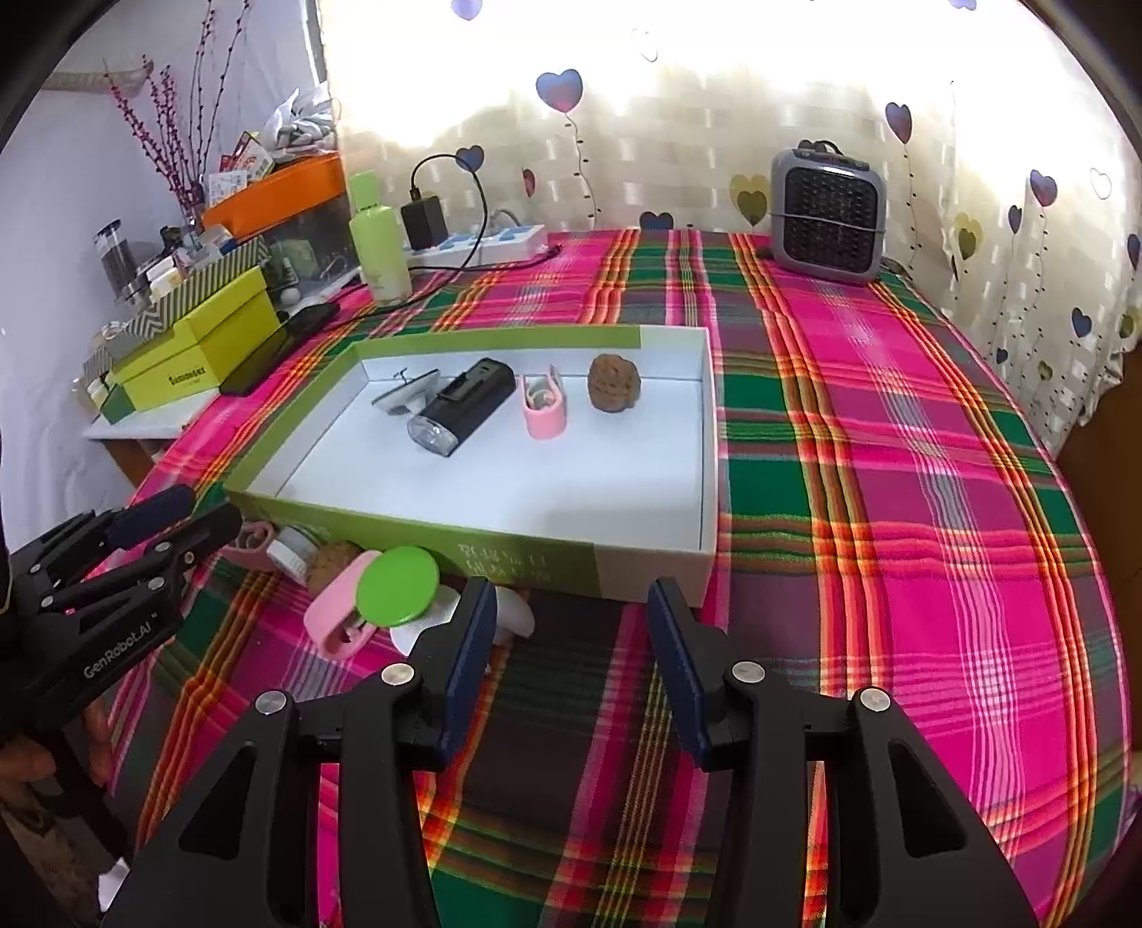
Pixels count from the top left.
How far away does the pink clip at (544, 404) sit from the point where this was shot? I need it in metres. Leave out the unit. 0.229
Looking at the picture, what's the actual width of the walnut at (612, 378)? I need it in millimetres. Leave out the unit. 27
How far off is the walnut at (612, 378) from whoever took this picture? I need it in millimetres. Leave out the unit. 218
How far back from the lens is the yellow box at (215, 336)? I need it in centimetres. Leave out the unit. 36.8
